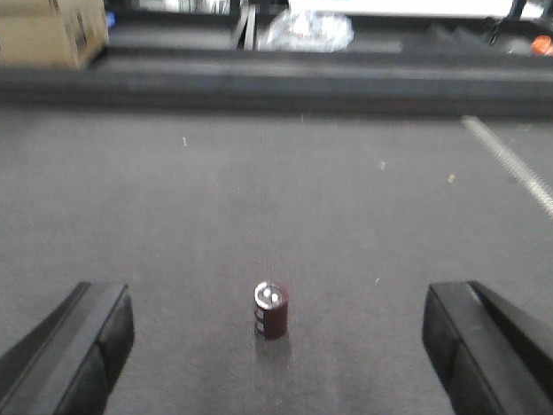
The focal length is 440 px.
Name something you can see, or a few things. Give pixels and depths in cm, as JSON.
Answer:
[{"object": "cylindrical capacitor", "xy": [269, 311], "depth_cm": 38.8}]

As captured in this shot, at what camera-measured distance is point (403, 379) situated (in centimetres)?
38.6

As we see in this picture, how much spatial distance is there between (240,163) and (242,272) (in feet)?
0.797

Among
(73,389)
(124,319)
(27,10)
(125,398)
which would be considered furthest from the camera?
(27,10)

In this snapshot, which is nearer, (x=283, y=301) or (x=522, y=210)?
(x=283, y=301)

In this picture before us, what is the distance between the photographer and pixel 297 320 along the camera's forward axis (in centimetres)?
43.2

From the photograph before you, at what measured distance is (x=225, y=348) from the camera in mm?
401

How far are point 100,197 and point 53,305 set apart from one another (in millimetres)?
188

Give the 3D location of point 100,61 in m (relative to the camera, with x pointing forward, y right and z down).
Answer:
(1.004, -0.407, -0.338)

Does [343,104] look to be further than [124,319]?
Yes

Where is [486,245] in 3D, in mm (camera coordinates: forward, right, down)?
(544, 258, 46)

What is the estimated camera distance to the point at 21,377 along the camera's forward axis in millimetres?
76

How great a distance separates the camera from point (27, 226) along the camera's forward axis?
0.532 meters

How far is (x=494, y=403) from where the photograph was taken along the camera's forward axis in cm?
7.8

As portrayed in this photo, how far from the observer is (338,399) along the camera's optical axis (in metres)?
0.367

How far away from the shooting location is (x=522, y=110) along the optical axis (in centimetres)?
87.2

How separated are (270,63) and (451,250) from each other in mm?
673

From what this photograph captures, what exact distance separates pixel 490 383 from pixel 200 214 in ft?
1.668
